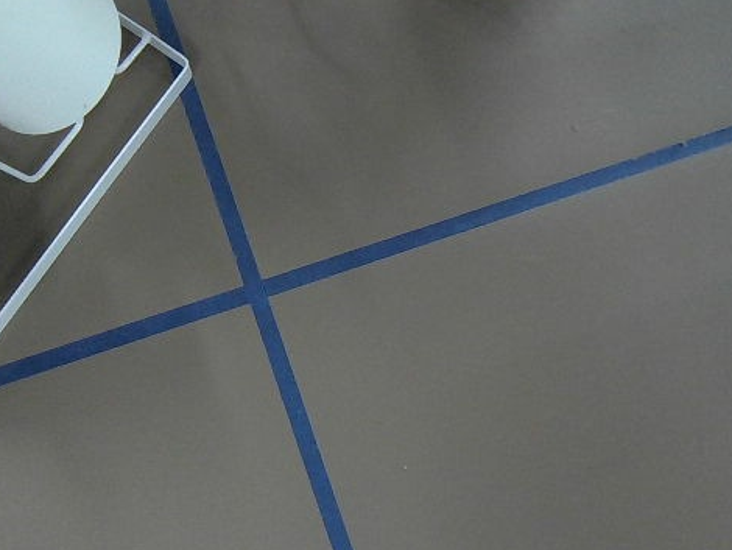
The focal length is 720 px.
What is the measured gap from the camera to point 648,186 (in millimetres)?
427

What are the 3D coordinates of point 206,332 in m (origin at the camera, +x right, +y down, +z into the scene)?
(-0.086, 0.031, 0.391)

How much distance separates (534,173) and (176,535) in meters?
0.279

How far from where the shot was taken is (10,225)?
389 millimetres

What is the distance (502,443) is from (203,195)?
0.214m

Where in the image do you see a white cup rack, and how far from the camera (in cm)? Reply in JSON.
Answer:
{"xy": [69, 231], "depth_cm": 38.5}

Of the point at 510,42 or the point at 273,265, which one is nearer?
the point at 273,265

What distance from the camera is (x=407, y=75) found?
0.423m

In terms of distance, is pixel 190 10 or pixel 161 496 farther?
pixel 190 10

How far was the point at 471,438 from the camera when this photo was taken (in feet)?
1.294

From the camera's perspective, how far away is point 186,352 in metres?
0.388

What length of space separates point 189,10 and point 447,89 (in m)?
0.155

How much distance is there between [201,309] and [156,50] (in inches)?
5.84

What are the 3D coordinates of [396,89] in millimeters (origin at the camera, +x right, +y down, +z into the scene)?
(18, -107, 422)

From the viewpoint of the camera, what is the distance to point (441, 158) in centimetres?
41.8

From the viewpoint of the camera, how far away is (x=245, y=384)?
1.274 feet

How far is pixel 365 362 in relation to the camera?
39.6 centimetres

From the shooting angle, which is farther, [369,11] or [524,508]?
[369,11]
